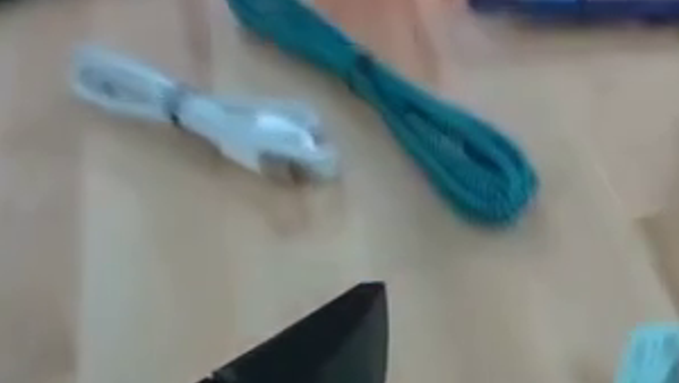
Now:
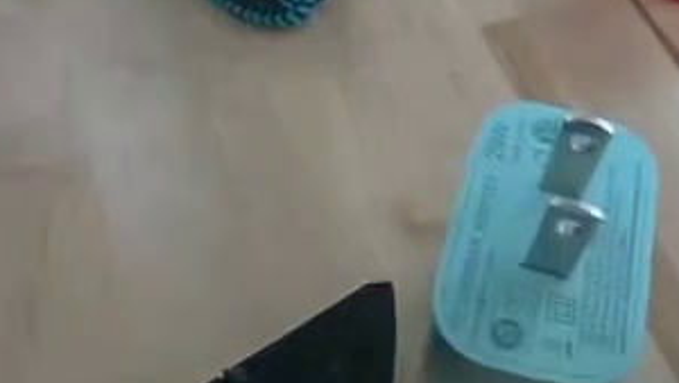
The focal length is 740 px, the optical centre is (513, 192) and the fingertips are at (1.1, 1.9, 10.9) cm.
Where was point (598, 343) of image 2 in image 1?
out of view
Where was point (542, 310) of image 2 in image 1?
out of view
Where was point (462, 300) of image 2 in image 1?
out of view
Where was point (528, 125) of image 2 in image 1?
[658, 343]
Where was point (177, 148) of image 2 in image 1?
[436, 321]
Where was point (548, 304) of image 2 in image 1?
out of view
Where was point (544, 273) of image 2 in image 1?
out of view
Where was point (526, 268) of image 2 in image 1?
out of view
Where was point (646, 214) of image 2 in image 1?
out of view
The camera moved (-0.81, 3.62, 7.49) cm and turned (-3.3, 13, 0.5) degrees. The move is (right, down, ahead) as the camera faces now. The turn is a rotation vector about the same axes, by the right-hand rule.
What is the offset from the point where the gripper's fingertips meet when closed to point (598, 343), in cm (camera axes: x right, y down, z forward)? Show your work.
Match in image 1: out of view, so can't triangulate
Depth ≈ 9.5 cm
Right of the camera = (x - centre x) · depth / focal length = (598 - 513) · 9.5 / 740 = 1.1 cm
Down from the camera = (y - centre y) · depth / focal length = (343 - 192) · 9.5 / 740 = 1.9 cm
Offset = (right, down, depth) - fingertips = (1.1, 1.9, 9.5) - (1.1, 1.9, 10.9) = (0.0, 0.0, -1.4) cm
If I closed now, would that point be between the fingertips? yes
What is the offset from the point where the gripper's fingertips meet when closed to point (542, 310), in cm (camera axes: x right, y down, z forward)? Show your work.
Match in image 1: out of view, so can't triangulate
Depth ≈ 9.6 cm
Right of the camera = (x - centre x) · depth / focal length = (542 - 513) · 9.6 / 740 = 0.4 cm
Down from the camera = (y - centre y) · depth / focal length = (310 - 192) · 9.6 / 740 = 1.5 cm
Offset = (right, down, depth) - fingertips = (0.4, 1.5, 9.6) - (1.1, 1.9, 10.9) = (-0.7, -0.4, -1.3) cm
If I closed now, would that point be between the fingertips? yes
